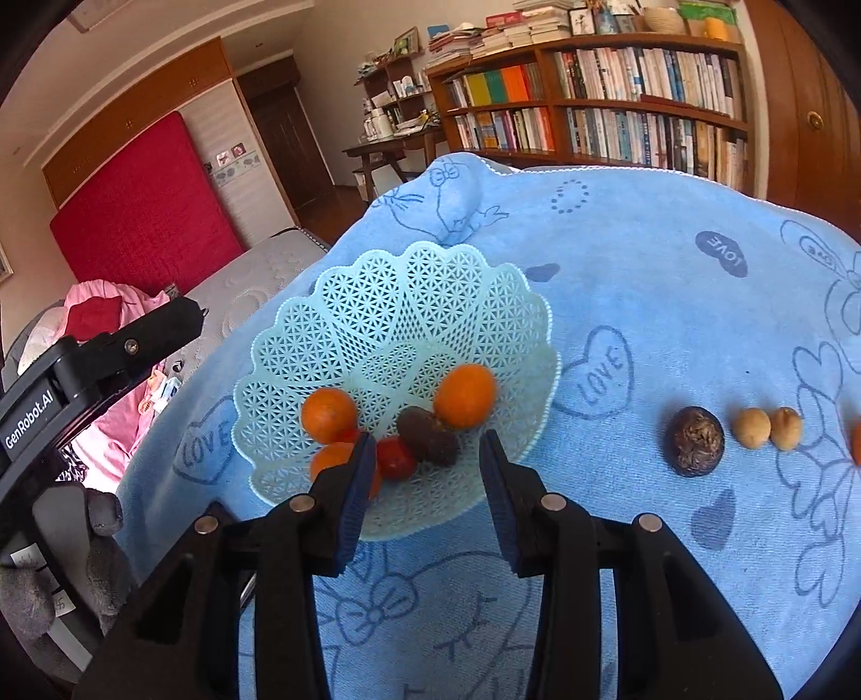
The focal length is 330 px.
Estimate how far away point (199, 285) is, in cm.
198.3
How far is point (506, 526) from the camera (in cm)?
7.2
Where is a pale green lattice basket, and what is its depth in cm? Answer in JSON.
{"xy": [409, 301], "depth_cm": 27.1}
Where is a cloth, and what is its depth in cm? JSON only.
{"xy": [674, 259], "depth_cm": 24.6}
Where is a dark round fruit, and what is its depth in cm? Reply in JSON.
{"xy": [698, 447], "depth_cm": 12.8}
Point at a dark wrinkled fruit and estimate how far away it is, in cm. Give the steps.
Pixel: (430, 433)
Endpoints: (397, 416), (455, 461)
Size in pixels = √((455 - 397)² + (461 - 416)²) = 73 px
True size ≈ 4.2 cm
Depth = focal length × true size / size in pixels = 330 × 4.2 / 73 = 19.0 cm
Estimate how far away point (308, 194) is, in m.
4.695
